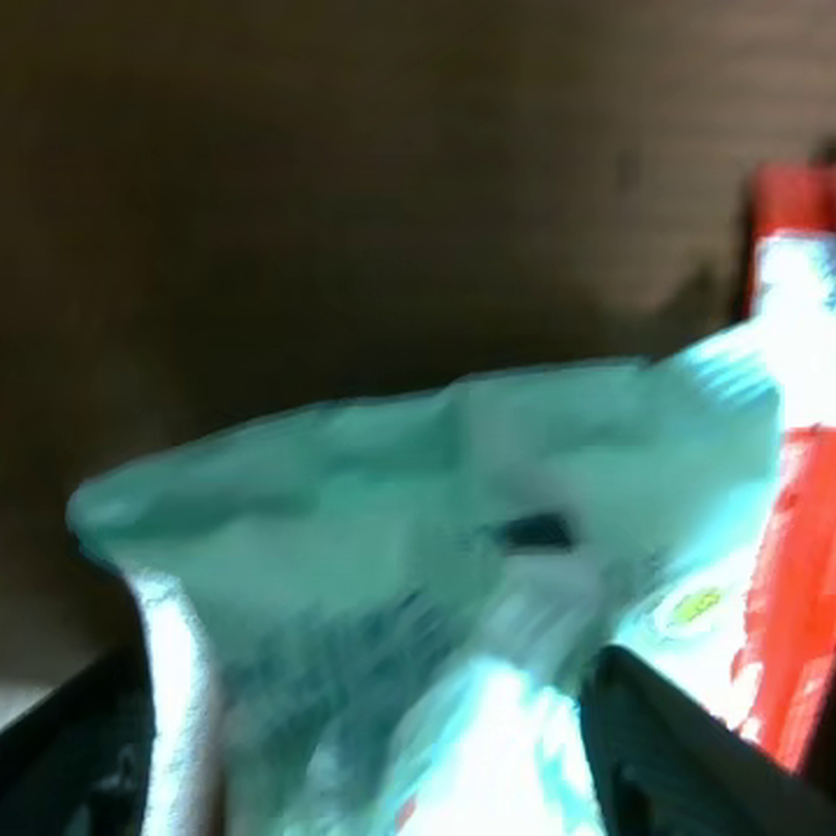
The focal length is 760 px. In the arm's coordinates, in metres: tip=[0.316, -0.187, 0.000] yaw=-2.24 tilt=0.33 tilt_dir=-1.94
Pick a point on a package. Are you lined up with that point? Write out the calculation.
Package: pixel (319, 519)
Going straight down, the gripper lands at: (356, 685)
Gap right in the picture ≈ -0.005 m
Gap up in the picture ≈ 0.027 m
Picture right, in the arm's axes = (cos(yaw), sin(yaw)) = (cos(-2.24), sin(-2.24)) = (-0.620, -0.784)
Picture up, in the arm's axes = (-sin(yaw), cos(yaw)) = (0.784, -0.620)
Move = gap right * picture right + gap up * picture up = -0.005 * (-0.620, -0.784) + 0.027 * (0.784, -0.620) = (0.024, -0.013) m
Goal = tip + move = (0.316, -0.187) + (0.024, -0.013) = (0.340, -0.200) m
Length of the move = sqrt(0.024^2 + (-0.013)^2) = 0.027 m
Lined up (within 0.02 m)? 0.027 >= 0.02, so no
